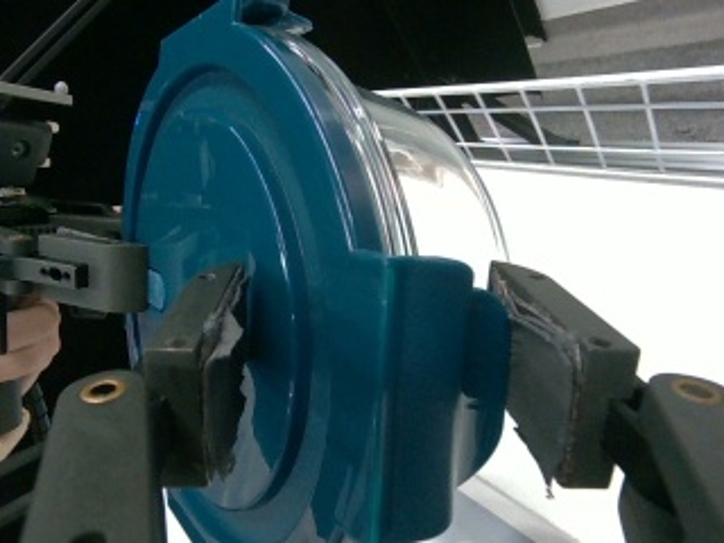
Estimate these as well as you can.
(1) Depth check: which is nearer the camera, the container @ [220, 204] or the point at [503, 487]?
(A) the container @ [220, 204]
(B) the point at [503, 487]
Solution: A
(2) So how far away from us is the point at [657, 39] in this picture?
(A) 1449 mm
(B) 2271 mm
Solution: A
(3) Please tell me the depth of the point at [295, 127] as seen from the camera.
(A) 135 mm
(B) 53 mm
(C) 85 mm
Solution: C
